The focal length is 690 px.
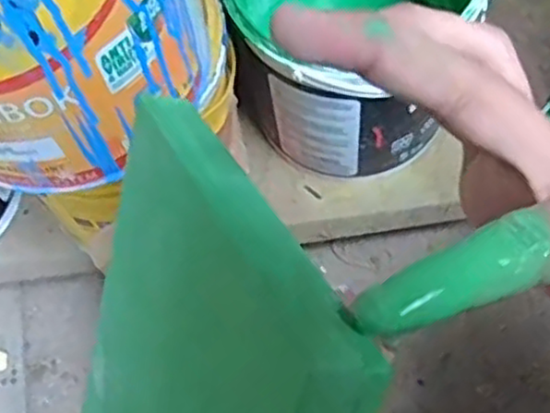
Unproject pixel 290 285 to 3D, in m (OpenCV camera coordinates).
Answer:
(0.004, 0.020, 0.168)

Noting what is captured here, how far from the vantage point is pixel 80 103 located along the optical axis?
1.120ft

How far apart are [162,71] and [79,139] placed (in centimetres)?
5.5

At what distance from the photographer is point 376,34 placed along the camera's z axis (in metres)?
0.167

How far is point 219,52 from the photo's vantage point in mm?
458

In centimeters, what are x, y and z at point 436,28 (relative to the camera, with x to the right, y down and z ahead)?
(4.4, -4.8, 19.3)

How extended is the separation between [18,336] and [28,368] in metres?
0.032

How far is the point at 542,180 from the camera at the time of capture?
18.5 centimetres

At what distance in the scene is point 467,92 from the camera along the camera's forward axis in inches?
6.87

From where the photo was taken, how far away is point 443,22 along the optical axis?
193 millimetres

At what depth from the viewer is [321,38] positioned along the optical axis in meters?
0.167

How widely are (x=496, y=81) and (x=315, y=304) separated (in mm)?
75

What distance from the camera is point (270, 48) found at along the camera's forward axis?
0.466 metres

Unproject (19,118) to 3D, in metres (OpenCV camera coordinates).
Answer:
(-0.121, -0.041, 0.338)

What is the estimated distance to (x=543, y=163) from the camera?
7.25 inches
